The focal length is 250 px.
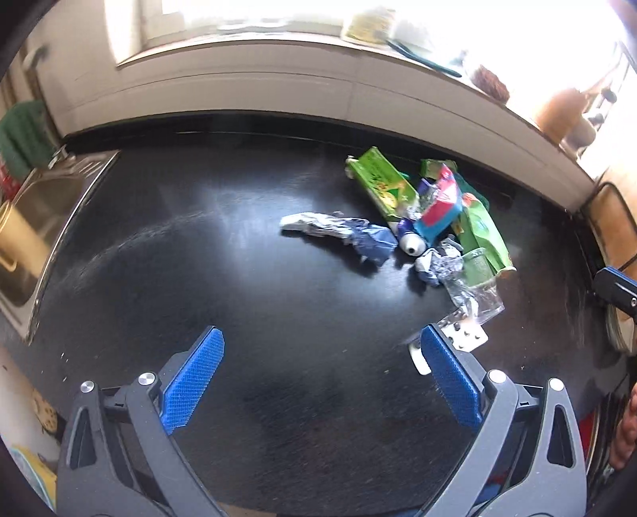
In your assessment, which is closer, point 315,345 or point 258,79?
point 315,345

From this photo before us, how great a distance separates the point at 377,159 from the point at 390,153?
8.6 cm

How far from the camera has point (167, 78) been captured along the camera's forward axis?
8.90 inches

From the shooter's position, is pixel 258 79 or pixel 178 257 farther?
pixel 258 79

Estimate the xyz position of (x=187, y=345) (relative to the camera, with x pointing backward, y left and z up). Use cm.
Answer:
(-17.3, 10.9, -7.3)

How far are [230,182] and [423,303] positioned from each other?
0.820 ft

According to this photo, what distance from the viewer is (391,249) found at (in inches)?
8.44

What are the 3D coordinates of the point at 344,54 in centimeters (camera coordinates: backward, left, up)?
(-20.8, -3.1, 24.0)

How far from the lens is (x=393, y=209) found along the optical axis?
0.818ft

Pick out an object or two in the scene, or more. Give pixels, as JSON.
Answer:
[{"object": "steel sink", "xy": [36, 223]}]

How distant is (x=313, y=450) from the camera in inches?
5.66

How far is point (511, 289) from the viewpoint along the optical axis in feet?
0.800

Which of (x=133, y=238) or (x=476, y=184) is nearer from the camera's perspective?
(x=133, y=238)

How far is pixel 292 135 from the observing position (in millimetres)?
314

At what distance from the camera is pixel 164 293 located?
19.2 cm

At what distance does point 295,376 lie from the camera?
0.571 feet

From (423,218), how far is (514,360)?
0.205 meters

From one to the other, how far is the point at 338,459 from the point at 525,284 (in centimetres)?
32.5
